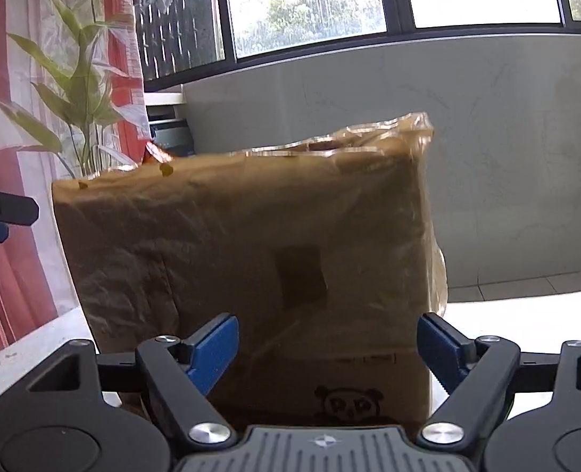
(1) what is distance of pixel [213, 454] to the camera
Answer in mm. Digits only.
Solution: 54
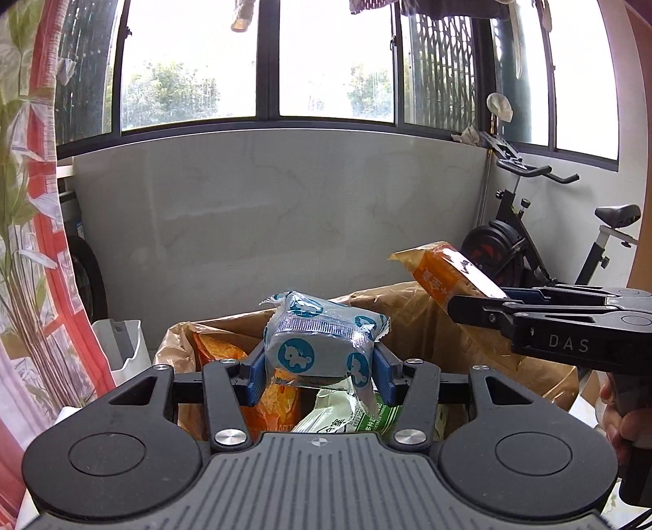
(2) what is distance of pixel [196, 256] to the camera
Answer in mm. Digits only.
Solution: 1294
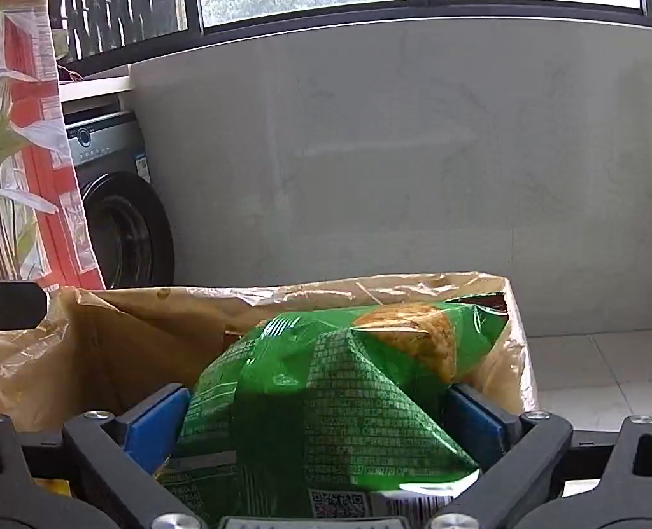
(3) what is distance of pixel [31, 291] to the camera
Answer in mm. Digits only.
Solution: 161
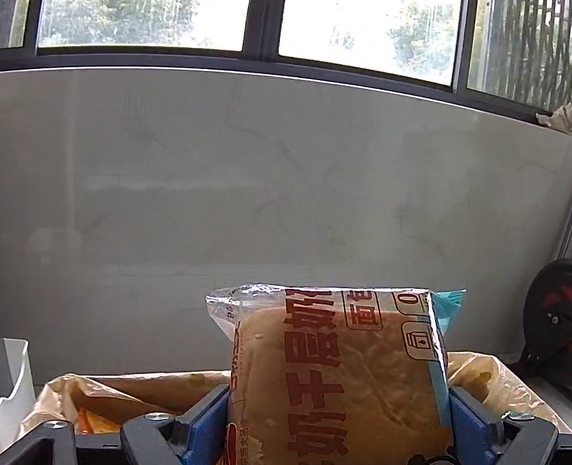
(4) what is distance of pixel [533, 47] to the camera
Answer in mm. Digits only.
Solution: 1708
